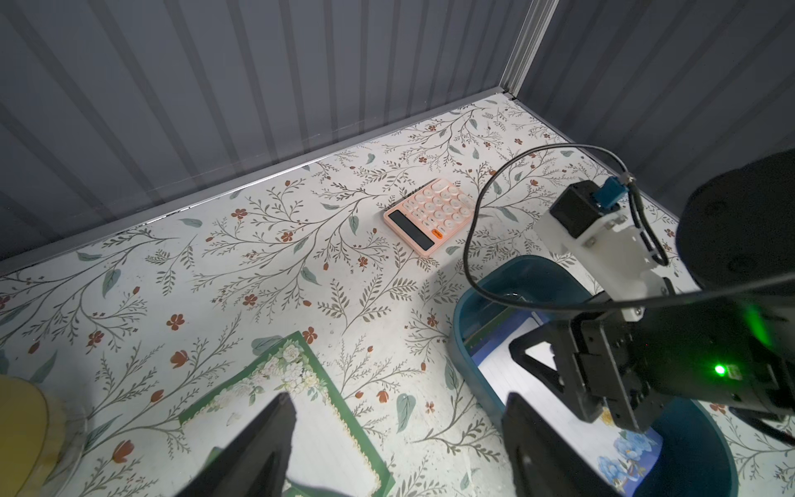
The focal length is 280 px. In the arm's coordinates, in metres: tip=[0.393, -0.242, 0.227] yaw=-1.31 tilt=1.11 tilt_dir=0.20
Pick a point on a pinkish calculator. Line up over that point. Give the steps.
Pinkish calculator: at (432, 214)
Spot straight below the gripper: (368, 445)
Error right in the image ≈ 0.075 m
Error up in the image ≈ 0.262 m
Image right, in the arm's axes = (cos(yaw), sin(yaw)) = (cos(-1.31), sin(-1.31)) = (0.258, -0.966)
Image up, in the arm's axes = (-sin(yaw), cos(yaw)) = (0.966, 0.258)
Move = error right × image right + error up × image up = 0.075 × (0.258, -0.966) + 0.262 × (0.966, 0.258) = (0.272, -0.005) m
New position = tip + move = (0.393, -0.242) + (0.272, -0.005) = (0.665, -0.247) m
Length of the move = √(0.272² + (-0.005)²) = 0.272 m
Already lined up (within 0.02 m)? 0.272 ≥ 0.02, so no
